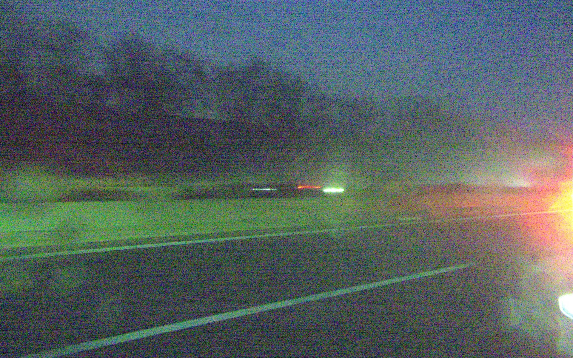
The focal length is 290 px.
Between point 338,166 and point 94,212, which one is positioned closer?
point 94,212

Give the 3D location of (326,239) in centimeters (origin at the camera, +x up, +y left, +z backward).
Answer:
(-138, -94, -723)

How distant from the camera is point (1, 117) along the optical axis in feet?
97.1

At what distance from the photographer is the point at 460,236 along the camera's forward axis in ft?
26.1

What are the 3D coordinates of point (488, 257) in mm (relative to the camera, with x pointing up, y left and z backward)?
(-1480, -4015, -5914)

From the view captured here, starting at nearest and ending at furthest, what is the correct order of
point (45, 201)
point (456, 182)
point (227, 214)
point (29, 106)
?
1. point (45, 201)
2. point (227, 214)
3. point (456, 182)
4. point (29, 106)

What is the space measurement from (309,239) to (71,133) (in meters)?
38.2

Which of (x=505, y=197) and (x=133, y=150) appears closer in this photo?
(x=505, y=197)

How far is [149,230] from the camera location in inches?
297

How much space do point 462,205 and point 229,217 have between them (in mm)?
11772

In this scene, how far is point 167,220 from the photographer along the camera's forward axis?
7.88 meters

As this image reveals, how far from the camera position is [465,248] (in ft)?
21.4

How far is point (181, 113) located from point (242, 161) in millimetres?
13059

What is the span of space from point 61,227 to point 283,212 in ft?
19.1

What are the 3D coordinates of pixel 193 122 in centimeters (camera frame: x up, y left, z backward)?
(913, 1535, -4762)

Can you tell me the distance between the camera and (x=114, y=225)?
23.6 ft

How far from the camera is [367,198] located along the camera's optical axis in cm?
1151

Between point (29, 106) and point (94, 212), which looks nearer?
point (94, 212)

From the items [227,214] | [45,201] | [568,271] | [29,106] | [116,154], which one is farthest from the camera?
[29,106]

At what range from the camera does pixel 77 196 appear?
23.5 feet

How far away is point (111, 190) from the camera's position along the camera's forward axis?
7.60 m

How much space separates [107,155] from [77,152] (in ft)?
10.0

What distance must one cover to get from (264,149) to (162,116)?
17.7m
